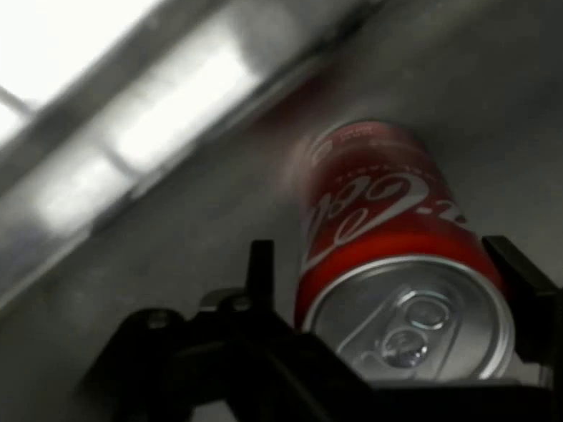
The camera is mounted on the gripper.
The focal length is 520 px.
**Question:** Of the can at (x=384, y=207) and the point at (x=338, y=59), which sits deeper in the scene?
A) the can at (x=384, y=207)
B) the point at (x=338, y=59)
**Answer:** B

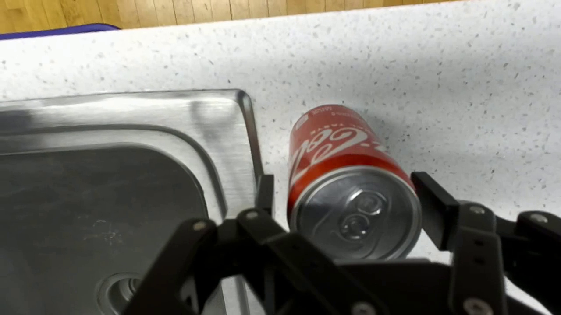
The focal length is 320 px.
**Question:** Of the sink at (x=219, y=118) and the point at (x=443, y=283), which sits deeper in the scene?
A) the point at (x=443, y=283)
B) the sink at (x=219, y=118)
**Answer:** B

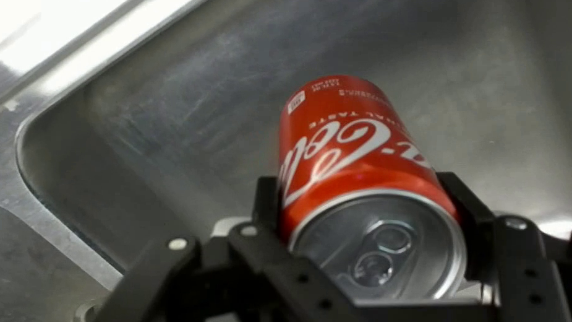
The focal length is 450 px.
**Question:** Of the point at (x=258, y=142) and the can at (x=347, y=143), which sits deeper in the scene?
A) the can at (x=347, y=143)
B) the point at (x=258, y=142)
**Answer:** B

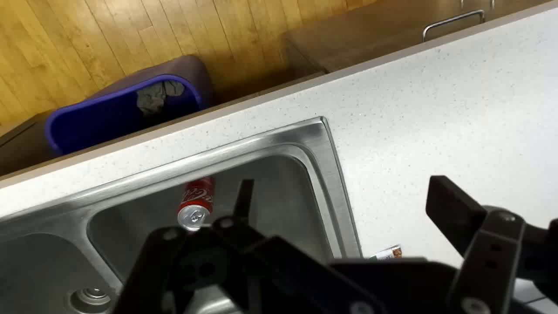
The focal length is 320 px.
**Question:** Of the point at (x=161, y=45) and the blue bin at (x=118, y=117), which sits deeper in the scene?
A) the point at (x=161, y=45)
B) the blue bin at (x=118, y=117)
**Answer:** A

